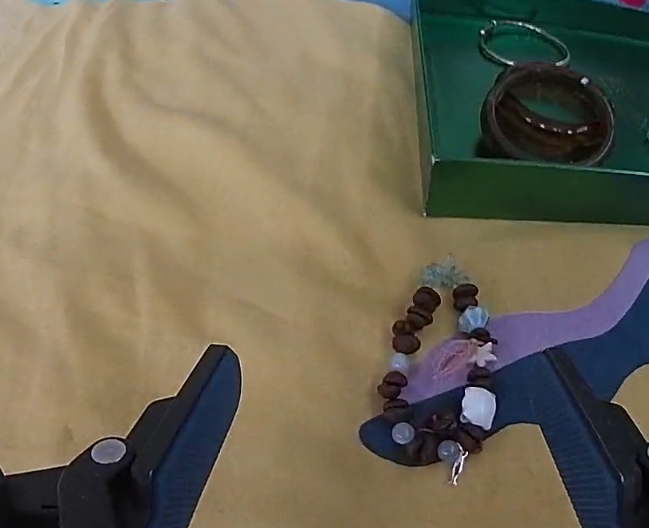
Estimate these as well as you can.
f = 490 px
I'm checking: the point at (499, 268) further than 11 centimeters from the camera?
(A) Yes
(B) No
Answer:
(A)
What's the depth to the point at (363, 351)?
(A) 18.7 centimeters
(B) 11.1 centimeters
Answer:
(A)
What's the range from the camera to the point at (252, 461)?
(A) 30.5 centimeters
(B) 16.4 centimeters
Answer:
(B)
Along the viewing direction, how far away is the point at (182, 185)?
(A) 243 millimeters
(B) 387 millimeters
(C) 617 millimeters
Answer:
(A)
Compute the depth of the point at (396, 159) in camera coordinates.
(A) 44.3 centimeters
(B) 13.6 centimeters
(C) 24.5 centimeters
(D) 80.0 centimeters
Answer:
(C)
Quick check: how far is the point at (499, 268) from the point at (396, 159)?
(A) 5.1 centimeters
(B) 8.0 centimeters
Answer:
(B)
